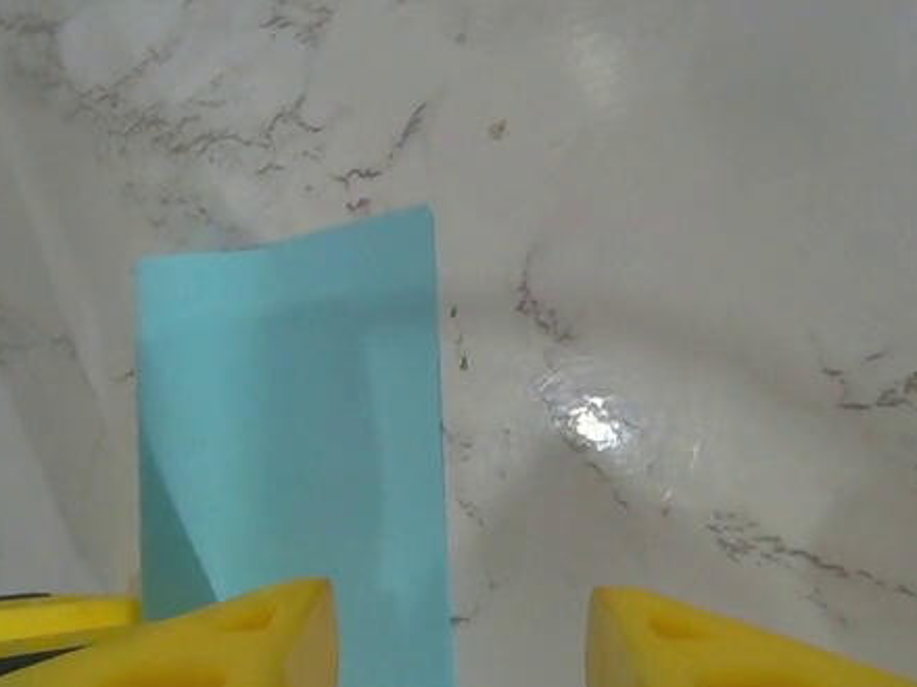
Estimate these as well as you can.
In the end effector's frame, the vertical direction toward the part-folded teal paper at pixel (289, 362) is down.
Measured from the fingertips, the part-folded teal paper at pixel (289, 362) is 110 mm away.
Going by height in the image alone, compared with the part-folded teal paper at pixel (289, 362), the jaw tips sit lower.
